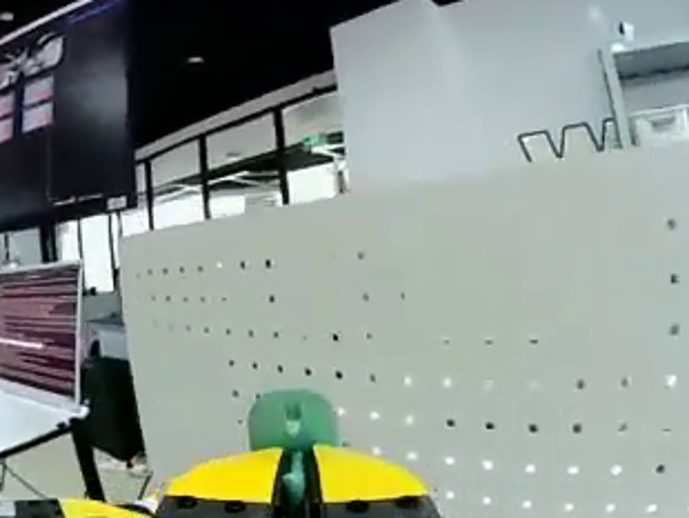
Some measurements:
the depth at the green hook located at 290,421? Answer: Roughly 12.4 centimetres.
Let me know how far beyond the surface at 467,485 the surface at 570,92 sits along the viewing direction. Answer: That's about 205.8 centimetres.
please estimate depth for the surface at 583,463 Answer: Depth: 21.9 centimetres.
